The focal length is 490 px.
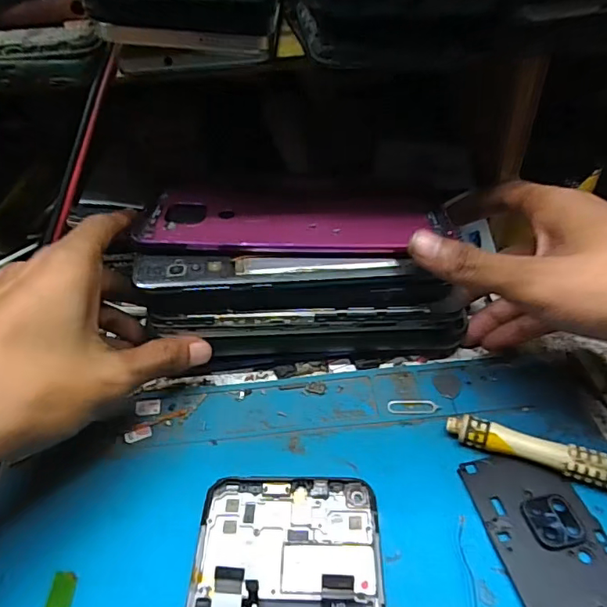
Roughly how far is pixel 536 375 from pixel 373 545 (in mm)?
130

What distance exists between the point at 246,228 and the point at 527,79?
0.541 ft

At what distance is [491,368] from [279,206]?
5.75 inches

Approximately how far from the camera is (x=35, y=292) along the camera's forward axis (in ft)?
0.604

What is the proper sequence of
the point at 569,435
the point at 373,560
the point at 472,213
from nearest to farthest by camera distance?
the point at 373,560 → the point at 569,435 → the point at 472,213

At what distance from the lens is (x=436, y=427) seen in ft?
0.783

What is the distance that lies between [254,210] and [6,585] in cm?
20.3

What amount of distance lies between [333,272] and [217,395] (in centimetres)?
9.1

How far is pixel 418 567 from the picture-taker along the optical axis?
194 millimetres

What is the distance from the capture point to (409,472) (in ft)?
0.730

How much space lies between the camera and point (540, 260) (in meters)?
0.193

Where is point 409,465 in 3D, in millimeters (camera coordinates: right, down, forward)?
(49, 74, 225)

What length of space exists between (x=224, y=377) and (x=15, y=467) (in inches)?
4.22

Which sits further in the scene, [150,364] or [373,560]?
[150,364]

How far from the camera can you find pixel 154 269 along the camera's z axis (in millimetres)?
233

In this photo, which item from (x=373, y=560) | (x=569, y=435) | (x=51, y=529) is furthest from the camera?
(x=569, y=435)

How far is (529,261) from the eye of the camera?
19.5 cm

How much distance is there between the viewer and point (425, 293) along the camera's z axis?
0.249 metres

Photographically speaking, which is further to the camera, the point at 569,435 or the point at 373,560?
the point at 569,435

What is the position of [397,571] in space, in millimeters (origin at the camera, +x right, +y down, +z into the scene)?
(37, 105, 192)

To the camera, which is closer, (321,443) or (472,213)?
(321,443)

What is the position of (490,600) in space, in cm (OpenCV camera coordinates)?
(7.0, 11.1, 18.3)

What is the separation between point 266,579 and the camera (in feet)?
0.614
